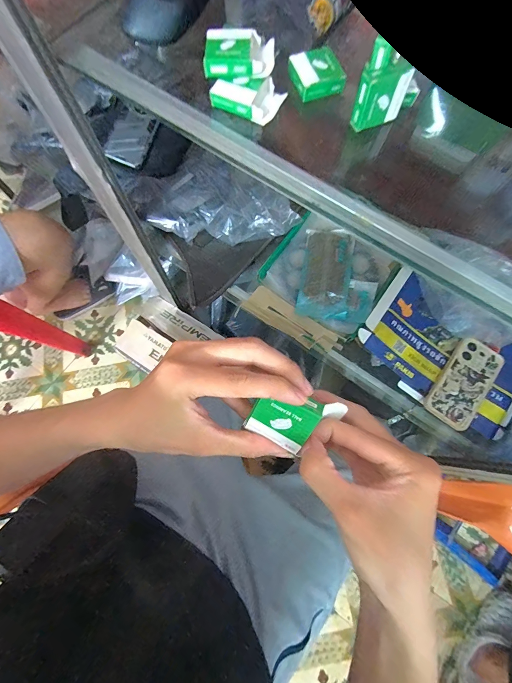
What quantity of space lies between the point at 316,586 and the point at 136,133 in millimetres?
818

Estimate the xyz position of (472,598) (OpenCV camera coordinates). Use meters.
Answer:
(0.582, 0.690, 0.869)

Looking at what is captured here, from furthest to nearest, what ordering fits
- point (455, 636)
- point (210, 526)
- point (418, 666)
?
point (455, 636)
point (210, 526)
point (418, 666)

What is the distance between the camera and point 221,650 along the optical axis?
0.376 m

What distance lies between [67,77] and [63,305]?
84.3 cm

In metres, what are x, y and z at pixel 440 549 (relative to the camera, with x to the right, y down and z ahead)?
(0.515, 0.582, 0.905)

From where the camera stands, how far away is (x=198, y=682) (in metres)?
0.348

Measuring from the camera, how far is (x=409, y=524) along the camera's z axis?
0.205 metres

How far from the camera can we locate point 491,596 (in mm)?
859

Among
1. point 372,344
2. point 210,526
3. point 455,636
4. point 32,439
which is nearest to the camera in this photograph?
point 32,439

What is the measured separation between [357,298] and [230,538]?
0.474 meters

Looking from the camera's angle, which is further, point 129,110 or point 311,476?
point 129,110

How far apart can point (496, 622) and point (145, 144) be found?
1357 millimetres

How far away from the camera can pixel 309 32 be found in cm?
32.1

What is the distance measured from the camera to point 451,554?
2.946 ft

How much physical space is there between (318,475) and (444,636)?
1053 millimetres

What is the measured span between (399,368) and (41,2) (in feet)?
2.471

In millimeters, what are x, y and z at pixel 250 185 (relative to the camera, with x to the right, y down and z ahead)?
(-10, -295, 612)

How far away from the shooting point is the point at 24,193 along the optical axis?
3.429 feet

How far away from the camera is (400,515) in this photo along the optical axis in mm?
204

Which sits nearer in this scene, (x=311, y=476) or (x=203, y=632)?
(x=311, y=476)

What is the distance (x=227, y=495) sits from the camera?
1.610 ft

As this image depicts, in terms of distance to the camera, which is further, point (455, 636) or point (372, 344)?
point (455, 636)
